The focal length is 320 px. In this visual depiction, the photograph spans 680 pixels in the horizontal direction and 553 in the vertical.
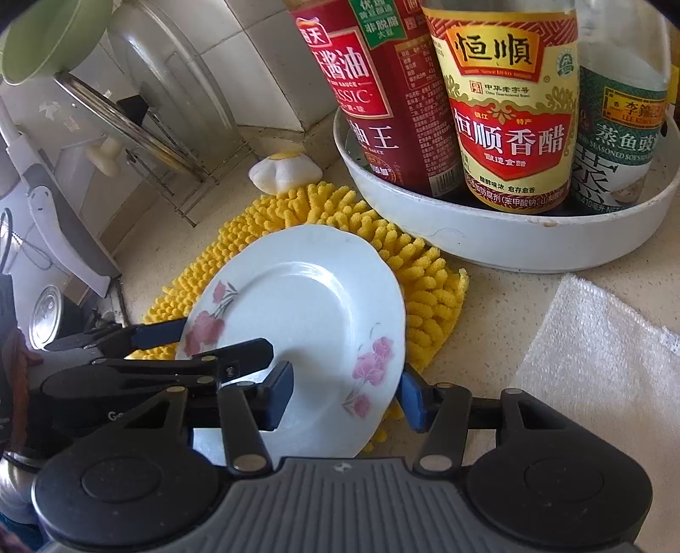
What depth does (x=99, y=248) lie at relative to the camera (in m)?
0.358

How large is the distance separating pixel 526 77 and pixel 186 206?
383mm

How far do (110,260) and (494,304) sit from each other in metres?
0.490

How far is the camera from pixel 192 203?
0.349 m

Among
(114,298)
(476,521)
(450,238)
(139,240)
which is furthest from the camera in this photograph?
(139,240)

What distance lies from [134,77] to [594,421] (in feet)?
1.698

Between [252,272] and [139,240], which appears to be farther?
[139,240]

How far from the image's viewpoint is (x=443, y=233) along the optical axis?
166 mm

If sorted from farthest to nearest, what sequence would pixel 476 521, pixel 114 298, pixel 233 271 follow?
pixel 114 298
pixel 233 271
pixel 476 521

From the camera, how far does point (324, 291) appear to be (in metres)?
0.160

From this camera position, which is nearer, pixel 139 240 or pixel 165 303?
pixel 165 303

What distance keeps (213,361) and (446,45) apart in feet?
0.528

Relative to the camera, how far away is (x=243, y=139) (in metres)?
0.327

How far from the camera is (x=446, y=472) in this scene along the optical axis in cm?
5.3

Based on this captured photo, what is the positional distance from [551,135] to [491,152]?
0.097 feet

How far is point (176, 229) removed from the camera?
359 mm

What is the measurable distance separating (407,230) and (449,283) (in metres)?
0.043

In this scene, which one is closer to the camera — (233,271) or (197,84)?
(233,271)

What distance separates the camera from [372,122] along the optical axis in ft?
0.459

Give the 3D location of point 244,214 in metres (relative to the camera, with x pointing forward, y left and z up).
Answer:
(0.288, 0.096, 0.075)

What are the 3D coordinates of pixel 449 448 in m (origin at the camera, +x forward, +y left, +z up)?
(0.060, -0.023, -0.034)

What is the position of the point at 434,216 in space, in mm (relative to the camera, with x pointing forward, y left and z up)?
(158, -47, 40)

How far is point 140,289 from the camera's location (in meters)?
0.336
